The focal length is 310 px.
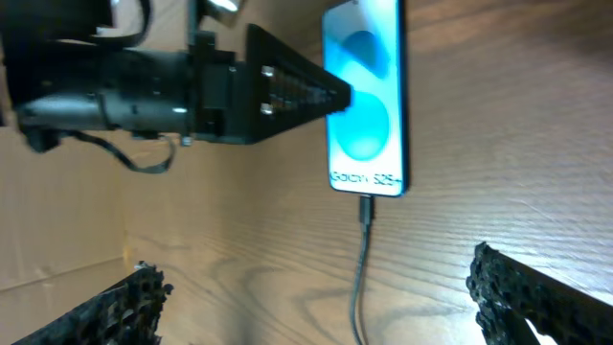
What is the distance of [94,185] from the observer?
0.805m

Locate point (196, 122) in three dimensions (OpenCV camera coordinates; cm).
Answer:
(-6.3, -2.9, 18.2)

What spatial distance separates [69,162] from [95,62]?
2.451 feet

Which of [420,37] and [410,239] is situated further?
[410,239]

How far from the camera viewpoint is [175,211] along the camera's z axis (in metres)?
0.572

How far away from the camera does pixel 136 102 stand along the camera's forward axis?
0.188 m

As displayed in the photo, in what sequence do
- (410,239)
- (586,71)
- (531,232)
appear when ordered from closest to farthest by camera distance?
(586,71), (531,232), (410,239)

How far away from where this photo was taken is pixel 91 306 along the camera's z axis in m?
0.070

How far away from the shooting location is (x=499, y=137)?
0.618ft

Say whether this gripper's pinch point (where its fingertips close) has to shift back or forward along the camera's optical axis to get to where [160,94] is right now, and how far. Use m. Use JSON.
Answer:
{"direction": "forward", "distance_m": 0.094}

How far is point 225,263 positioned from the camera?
45.7 cm

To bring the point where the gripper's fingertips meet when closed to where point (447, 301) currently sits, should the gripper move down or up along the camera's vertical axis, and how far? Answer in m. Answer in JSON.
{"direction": "down", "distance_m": 0.059}

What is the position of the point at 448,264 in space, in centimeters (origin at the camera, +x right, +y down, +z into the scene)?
(10.3, 6.7, 21.9)

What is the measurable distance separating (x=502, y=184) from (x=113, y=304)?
0.674 feet

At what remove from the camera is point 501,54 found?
0.183 metres

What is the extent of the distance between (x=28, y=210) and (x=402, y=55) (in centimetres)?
88.5

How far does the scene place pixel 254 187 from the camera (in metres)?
0.381

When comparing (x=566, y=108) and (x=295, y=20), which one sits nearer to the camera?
(x=566, y=108)

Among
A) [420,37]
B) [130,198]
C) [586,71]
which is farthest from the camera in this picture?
[130,198]

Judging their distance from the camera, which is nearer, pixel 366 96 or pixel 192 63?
pixel 192 63

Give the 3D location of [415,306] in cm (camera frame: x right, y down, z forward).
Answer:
(8.8, 10.6, 24.2)

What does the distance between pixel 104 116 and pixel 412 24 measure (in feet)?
0.699

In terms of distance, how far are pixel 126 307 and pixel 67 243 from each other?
89.2 centimetres

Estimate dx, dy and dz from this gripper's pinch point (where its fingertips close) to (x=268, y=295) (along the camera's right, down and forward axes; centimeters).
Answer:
(-4.3, 12.0, 29.1)

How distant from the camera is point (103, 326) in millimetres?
70

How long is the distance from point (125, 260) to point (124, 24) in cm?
60.5

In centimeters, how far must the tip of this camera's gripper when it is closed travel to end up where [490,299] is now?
5.2
